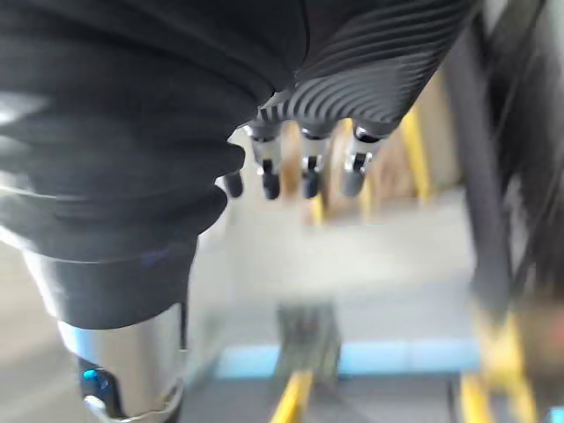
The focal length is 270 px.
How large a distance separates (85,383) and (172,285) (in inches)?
2.01

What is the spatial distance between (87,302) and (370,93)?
124mm

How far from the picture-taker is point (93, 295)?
0.255 feet

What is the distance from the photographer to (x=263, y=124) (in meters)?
0.162

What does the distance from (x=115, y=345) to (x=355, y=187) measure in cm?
18.2

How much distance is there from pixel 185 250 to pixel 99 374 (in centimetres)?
5.5

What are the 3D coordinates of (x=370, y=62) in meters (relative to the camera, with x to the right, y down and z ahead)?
(0.031, -0.053, 0.087)

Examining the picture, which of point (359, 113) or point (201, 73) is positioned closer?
point (201, 73)

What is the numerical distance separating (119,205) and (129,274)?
0.082 ft

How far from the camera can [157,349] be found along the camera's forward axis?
0.096 metres

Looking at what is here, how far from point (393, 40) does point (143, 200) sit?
3.23 inches

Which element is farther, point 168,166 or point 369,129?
point 369,129

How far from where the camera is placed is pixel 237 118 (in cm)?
7.0

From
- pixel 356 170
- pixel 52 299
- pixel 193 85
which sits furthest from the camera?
pixel 356 170

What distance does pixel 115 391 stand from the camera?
0.321 ft

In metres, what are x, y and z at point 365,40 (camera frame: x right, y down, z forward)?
(0.026, -0.052, 0.076)

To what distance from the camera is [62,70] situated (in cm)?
4.3

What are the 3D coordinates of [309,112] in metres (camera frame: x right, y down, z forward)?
(0.018, -0.056, 0.136)

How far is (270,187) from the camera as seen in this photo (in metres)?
0.227

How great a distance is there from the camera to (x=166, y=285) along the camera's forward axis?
8.7 cm

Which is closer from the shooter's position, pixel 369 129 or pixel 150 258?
pixel 150 258

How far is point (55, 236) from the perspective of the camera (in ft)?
0.207

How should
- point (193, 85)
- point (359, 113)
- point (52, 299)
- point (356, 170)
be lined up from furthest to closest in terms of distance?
point (356, 170), point (359, 113), point (52, 299), point (193, 85)
